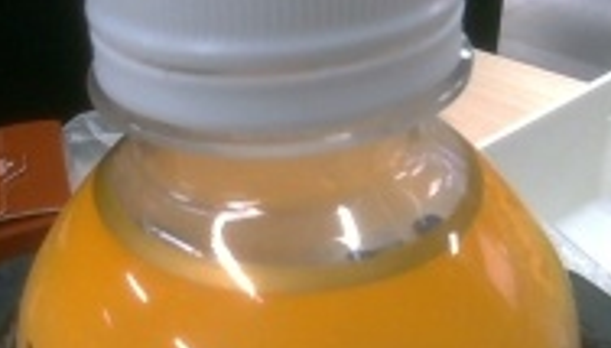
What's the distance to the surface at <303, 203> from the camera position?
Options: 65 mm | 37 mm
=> 65 mm
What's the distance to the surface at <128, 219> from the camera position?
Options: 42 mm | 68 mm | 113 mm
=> 68 mm
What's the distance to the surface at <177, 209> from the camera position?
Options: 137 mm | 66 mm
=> 66 mm
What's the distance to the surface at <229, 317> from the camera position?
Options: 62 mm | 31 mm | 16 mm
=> 62 mm
